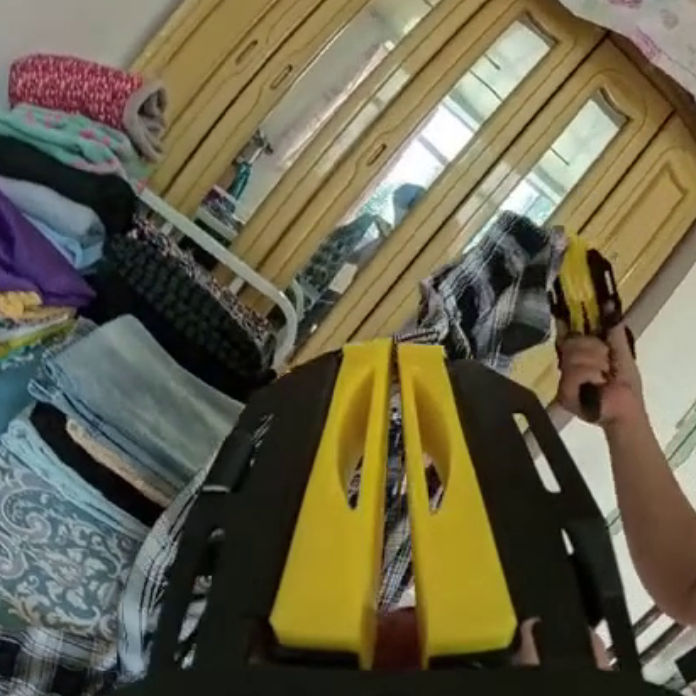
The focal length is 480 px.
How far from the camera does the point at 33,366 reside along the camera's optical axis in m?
0.758

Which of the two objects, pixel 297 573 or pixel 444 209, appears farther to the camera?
pixel 444 209

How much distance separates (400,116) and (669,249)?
3.984 feet

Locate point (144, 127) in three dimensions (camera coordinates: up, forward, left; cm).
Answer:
(51.4, 100.4, 48.4)

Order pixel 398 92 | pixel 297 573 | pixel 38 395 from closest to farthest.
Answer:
1. pixel 297 573
2. pixel 38 395
3. pixel 398 92

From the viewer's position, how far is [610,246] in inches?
63.63

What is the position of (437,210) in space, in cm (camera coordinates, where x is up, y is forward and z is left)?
(46.5, 155.0, -29.8)

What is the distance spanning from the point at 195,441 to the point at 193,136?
110.8 cm

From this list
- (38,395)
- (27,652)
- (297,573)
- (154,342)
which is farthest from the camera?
(154,342)

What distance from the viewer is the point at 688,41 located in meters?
1.232

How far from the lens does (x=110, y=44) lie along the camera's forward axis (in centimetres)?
122.2

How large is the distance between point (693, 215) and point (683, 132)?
35.1 cm

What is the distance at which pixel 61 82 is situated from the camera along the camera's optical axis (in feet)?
2.946

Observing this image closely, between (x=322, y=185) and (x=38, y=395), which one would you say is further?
(x=322, y=185)

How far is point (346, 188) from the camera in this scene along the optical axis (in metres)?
1.512

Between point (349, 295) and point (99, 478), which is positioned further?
point (349, 295)

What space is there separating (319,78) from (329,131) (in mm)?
194

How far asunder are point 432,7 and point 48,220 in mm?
1384

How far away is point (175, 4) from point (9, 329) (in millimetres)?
1342

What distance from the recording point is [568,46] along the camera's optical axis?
1.415m

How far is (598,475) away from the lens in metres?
1.848

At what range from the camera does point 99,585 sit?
52.9 centimetres

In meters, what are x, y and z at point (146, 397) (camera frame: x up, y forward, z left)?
(-0.074, 0.703, 0.313)
